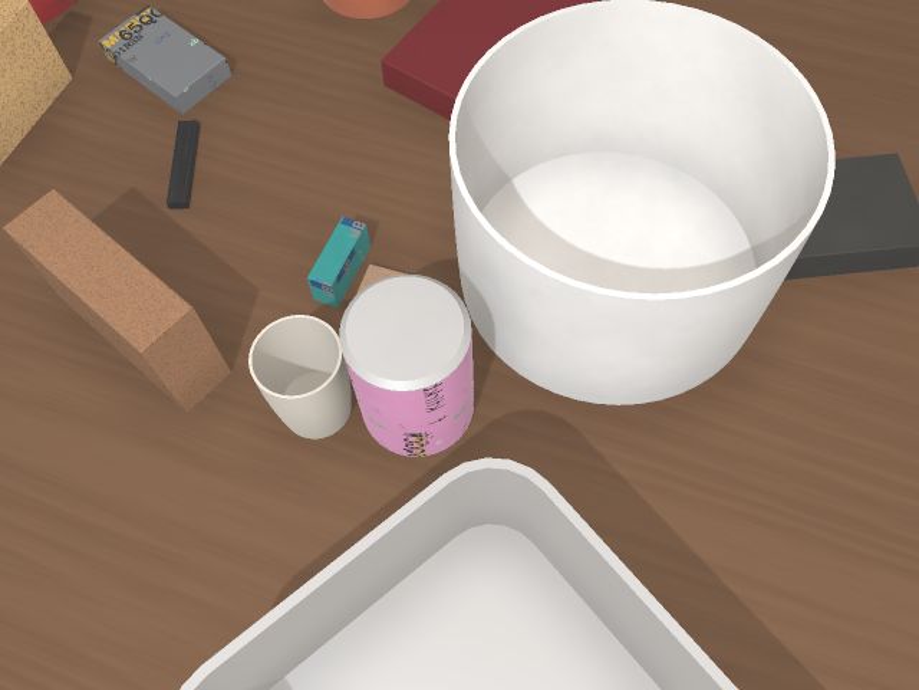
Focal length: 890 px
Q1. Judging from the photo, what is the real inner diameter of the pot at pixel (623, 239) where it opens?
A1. ~8.3 inches

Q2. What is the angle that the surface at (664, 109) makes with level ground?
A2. ~89°

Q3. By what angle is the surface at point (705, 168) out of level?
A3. ~87°

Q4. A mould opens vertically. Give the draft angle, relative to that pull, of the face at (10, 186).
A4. ~90°

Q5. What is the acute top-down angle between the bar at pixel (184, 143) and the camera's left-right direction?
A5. ~88°

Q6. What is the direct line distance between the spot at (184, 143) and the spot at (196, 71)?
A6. ~2.5 inches

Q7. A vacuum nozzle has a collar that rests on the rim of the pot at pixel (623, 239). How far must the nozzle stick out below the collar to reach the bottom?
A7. ~5.5 inches

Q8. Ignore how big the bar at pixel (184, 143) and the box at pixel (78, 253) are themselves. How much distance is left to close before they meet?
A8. ~2.4 inches

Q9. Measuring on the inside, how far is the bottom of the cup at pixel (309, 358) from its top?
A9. ~2.7 inches

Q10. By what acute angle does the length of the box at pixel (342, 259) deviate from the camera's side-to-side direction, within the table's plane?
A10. ~67°

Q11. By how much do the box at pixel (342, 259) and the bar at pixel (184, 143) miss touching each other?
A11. ~4.9 inches

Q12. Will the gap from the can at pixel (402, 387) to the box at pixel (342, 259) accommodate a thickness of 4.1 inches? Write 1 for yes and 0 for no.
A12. 0

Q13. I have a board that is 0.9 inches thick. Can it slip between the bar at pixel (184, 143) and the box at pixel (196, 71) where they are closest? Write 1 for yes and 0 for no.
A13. 0

